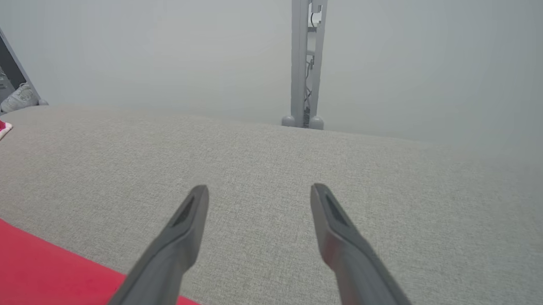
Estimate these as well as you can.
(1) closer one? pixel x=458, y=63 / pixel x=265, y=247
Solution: Pixel x=265, y=247.
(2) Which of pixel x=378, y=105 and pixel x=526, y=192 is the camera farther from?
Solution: Pixel x=378, y=105.
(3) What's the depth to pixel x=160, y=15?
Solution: 0.64 m.
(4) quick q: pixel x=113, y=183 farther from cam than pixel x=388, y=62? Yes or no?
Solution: No.
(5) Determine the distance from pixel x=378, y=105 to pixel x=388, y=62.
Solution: 0.10 m.
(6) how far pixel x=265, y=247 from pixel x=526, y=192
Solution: 0.30 m.
